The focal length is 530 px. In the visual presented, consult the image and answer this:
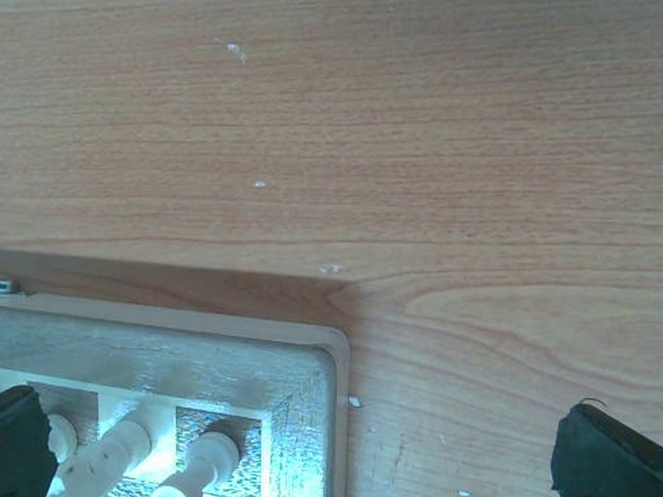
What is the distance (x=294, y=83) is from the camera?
17.6 centimetres

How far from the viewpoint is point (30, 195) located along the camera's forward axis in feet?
0.67

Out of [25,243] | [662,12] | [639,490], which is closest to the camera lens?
[639,490]

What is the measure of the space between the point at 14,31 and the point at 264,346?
0.16 m

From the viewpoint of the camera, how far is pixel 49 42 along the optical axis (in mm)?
193

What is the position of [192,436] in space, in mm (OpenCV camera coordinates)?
(-47, 63, 176)

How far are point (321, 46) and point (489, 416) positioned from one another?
0.439 ft

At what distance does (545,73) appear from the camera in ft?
0.53

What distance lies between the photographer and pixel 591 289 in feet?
0.55

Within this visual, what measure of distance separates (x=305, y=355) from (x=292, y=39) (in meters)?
0.10

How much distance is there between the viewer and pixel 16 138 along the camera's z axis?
0.20 m

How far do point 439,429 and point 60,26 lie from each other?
20.1 cm

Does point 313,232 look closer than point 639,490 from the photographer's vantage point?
No

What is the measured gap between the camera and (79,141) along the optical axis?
0.646 feet

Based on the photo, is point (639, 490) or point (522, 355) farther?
point (522, 355)

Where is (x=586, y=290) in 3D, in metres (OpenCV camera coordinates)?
(0.078, 0.013, 0.167)

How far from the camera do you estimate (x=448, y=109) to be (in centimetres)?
16.7

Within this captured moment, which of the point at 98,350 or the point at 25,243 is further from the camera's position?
the point at 25,243

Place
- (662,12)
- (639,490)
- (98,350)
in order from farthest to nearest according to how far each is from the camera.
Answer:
(98,350), (662,12), (639,490)

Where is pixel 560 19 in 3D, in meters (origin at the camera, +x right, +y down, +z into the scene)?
(0.067, -0.067, 0.157)

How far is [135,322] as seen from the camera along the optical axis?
7.04 inches

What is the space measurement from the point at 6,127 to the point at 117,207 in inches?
2.33
